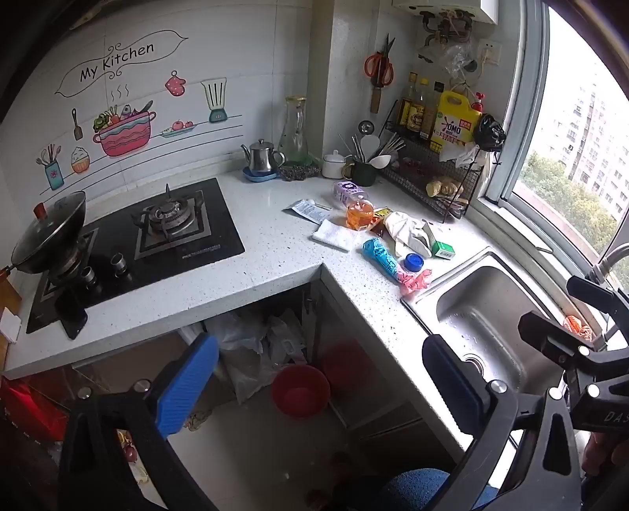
<question>Roughly how far is the blue cap at (414,261) from the green box at (442,249) in the actual scene? Tell me briefly.</question>
<answer>Somewhere around 90mm.</answer>
<question>Give me the depth of the flat packet at (311,210). Answer in a sentence.</question>
<answer>Its depth is about 598mm.</answer>
<question>Looking at this photo, what's the depth of the steel sink at (480,315)? Answer in a sentence.</question>
<answer>It's about 593mm away.</answer>
<question>Along the viewing direction, how far away is the red bowl at (301,389)? Answer in a sentence.</question>
<answer>It's 936mm away.</answer>
<question>Does the camera see the point at (400,328) at a greater distance than the blue cap at (414,261)? True or false?</question>
<answer>false</answer>
<question>The gas stove at (157,236) is how far from the camera? Answer in a sentence.</question>
<answer>The depth is 491mm.</answer>
<question>camera to the point at (195,97) longer than camera to the point at (488,155)? True or false?</question>
<answer>true</answer>
<question>If you measured straight from the red bowl at (301,389) to the steel sink at (480,315) with a ruler, what would you get? Answer in a sentence.</question>
<answer>The distance is about 767mm.</answer>
